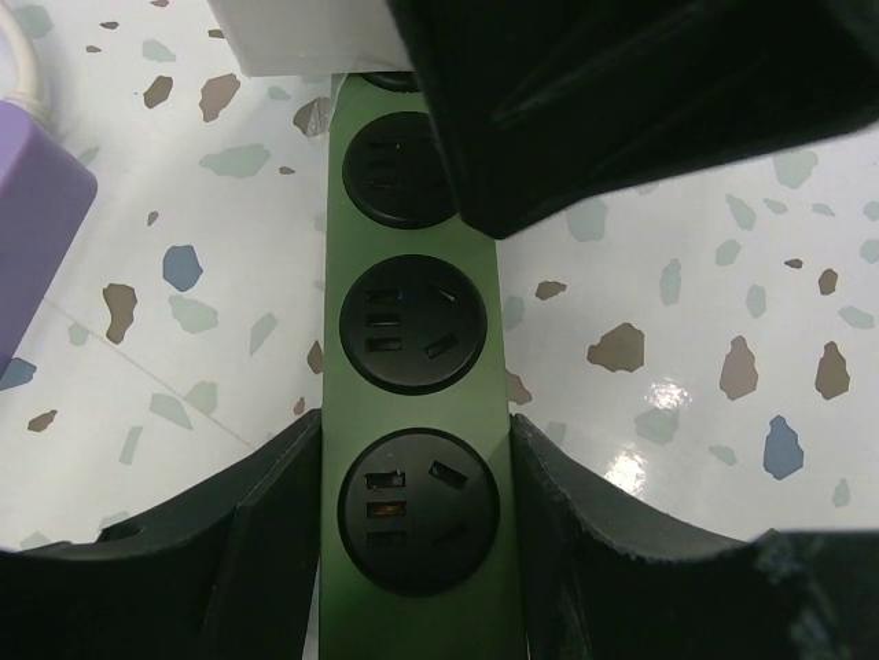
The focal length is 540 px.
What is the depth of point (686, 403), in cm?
16.3
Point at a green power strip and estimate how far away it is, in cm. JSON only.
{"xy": [371, 622], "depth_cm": 11.4}
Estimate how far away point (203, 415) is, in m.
0.15
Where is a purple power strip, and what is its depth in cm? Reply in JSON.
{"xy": [47, 189], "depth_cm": 15.3}
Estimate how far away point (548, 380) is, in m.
0.16
